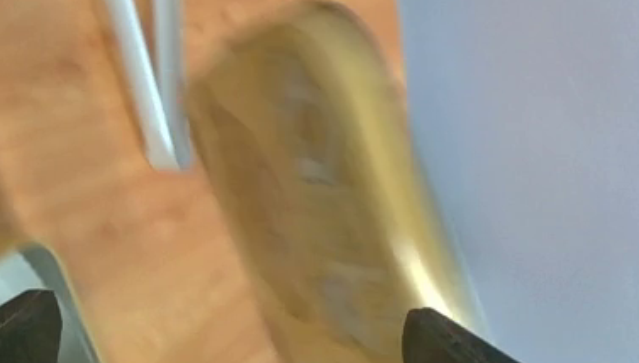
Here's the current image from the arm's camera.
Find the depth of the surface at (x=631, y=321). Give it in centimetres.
82.4 cm

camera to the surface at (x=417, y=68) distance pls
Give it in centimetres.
84.5 cm

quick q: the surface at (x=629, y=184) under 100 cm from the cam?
Yep

